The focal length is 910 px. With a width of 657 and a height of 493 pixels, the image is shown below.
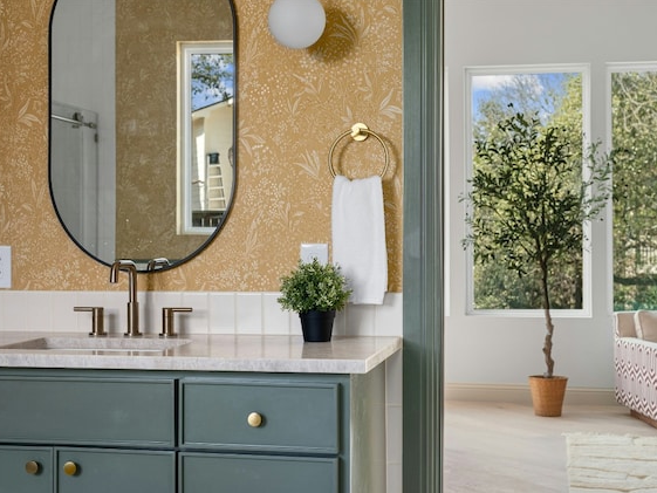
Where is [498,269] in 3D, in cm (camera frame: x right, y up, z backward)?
(126, -17, -678)

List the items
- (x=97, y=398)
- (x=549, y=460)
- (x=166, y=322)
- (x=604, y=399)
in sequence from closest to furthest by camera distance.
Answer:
(x=97, y=398), (x=166, y=322), (x=549, y=460), (x=604, y=399)

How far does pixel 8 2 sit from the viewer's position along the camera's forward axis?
2.77 m

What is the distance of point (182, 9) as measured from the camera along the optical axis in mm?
2661

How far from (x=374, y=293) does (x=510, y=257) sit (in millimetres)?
4153

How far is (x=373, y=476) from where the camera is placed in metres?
2.39

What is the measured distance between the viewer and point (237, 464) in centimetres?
204

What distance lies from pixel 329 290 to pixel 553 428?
3.76 metres

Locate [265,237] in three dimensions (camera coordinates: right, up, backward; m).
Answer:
(-0.18, 0.03, -2.63)

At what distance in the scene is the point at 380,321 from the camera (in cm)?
255

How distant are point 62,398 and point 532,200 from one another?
4612mm

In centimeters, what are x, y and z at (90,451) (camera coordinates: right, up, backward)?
(-55, -47, -211)

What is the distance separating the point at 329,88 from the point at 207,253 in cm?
59

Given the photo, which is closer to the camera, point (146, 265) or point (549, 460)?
point (146, 265)

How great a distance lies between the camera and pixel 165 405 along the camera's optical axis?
6.81ft

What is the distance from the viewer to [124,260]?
2.69 metres

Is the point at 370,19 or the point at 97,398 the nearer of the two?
the point at 97,398

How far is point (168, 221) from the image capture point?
267cm

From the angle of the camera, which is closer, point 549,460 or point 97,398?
point 97,398

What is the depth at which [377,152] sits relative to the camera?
8.43 ft

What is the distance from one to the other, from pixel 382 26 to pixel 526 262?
4.38 meters

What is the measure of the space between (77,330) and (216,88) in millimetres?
819

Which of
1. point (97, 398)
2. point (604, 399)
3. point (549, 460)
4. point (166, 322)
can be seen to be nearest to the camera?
point (97, 398)
